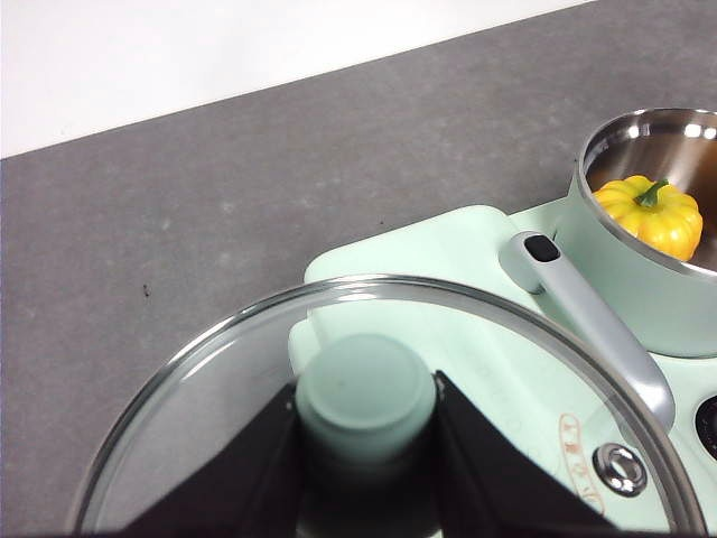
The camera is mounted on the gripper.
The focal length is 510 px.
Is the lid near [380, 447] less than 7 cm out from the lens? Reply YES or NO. NO.
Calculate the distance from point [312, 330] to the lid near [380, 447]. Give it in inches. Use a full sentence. The direct distance between point [312, 330] and the lid near [380, 447] works out to 2.7 in.
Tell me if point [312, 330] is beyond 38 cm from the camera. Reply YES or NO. NO.
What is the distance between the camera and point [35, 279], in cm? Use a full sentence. Point [35, 279] has a depth from the camera of 49.0 cm.
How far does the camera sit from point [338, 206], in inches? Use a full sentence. In camera coordinates, point [338, 206] has a depth of 20.8 in.
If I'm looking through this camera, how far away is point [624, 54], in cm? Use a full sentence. In camera coordinates, point [624, 54] has a depth of 67.1 cm.
